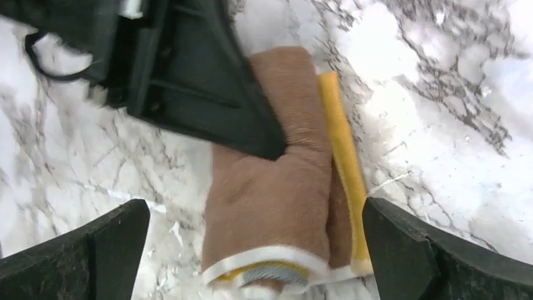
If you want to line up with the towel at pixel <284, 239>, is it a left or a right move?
right
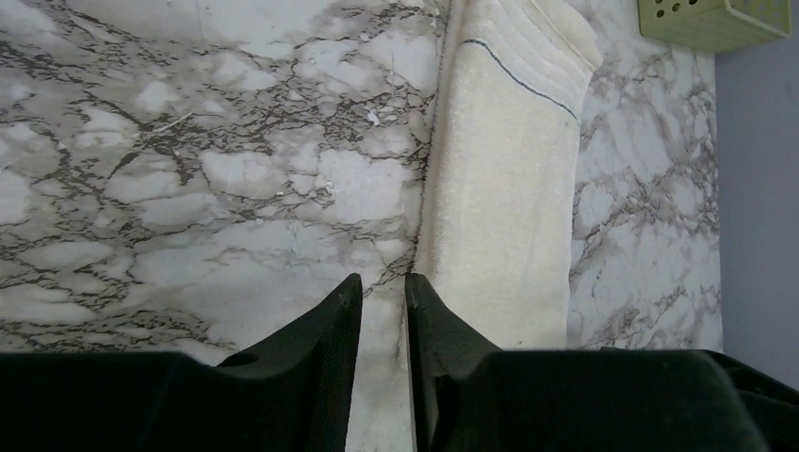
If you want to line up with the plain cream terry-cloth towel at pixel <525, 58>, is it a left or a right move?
right
